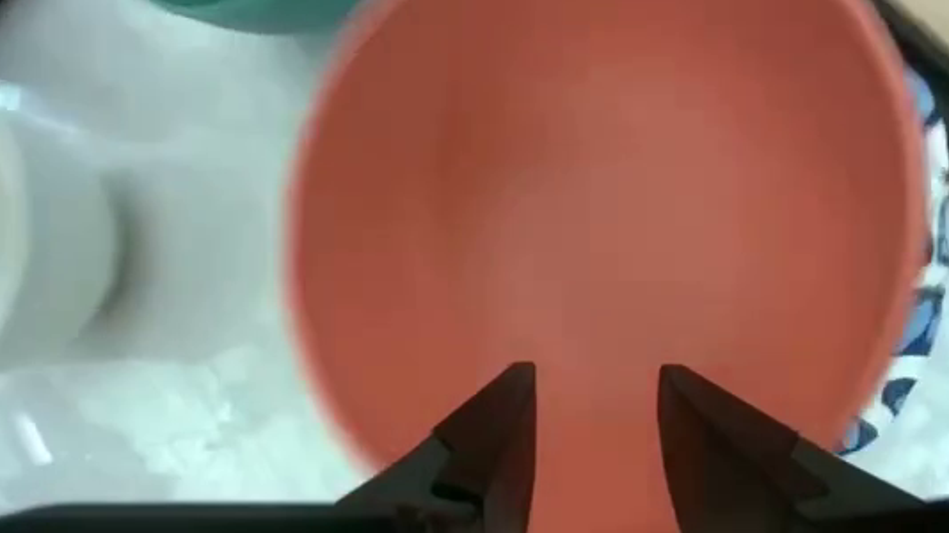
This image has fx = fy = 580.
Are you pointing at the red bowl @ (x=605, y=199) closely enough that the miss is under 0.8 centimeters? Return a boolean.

False

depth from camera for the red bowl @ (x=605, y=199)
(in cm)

20.2

